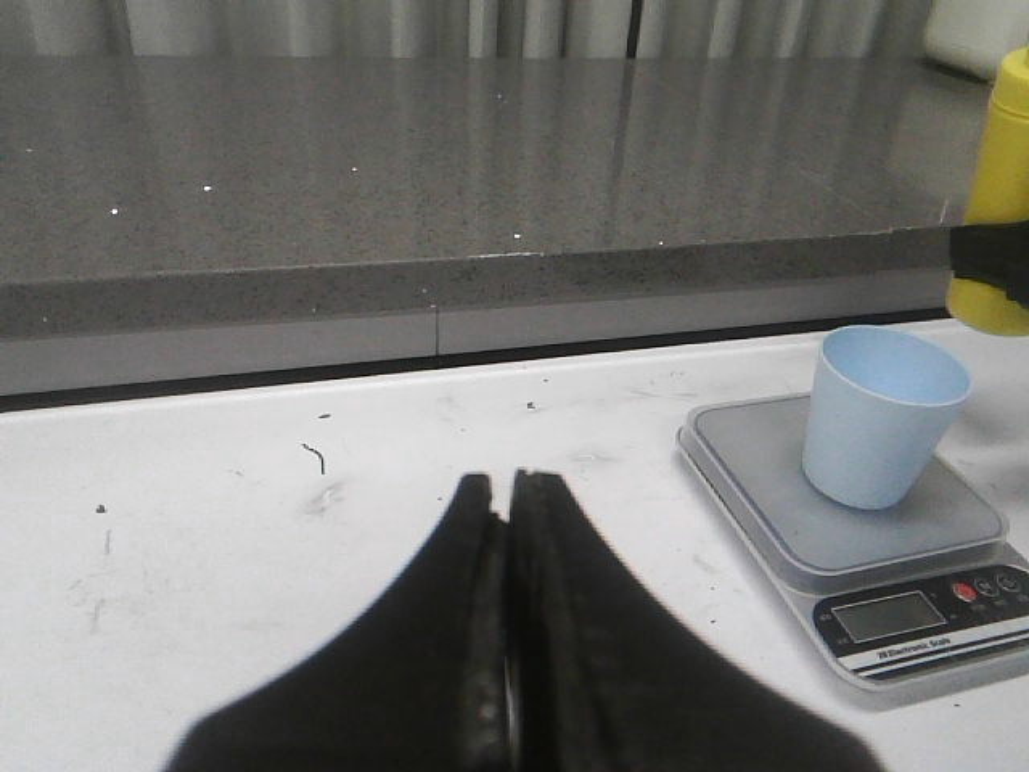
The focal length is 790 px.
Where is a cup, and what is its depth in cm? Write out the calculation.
Location: (880, 457)
Edge pixels: (830, 497), (912, 335)
Apparent size = √((912 - 830)² + (497 - 335)²) = 182 px
Physical size ≈ 10.1 cm
Depth = focal length × physical size / apparent size = 790 × 10.1 / 182 = 43.8 cm
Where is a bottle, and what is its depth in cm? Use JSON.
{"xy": [999, 200], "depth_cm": 45.4}
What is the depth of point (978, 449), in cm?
55.8
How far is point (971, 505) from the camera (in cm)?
45.2
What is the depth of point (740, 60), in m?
1.193
